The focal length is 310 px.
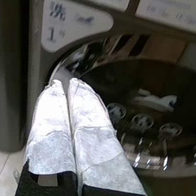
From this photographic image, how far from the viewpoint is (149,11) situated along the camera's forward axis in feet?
1.910

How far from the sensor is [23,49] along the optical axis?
83.4 cm

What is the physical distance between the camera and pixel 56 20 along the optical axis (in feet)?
2.152

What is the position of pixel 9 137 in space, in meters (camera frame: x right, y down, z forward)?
(-0.354, 0.160, 1.186)

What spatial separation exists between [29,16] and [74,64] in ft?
0.544

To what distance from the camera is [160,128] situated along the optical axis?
0.866 meters

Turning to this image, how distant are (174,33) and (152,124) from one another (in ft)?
1.037

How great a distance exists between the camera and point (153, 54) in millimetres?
671

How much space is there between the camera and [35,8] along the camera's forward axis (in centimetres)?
66.0

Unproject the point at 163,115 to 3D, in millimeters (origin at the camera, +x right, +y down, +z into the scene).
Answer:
(162, 45, 824)

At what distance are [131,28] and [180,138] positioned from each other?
396 millimetres

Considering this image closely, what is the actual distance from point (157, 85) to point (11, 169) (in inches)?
30.75

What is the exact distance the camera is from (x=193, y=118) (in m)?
0.817

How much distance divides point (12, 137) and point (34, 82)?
0.419 m

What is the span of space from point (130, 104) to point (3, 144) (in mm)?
644

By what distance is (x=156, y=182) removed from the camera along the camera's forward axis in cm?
103.4

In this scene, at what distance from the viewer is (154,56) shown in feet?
2.220

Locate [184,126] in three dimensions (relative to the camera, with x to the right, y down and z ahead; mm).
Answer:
(218, 75, 849)
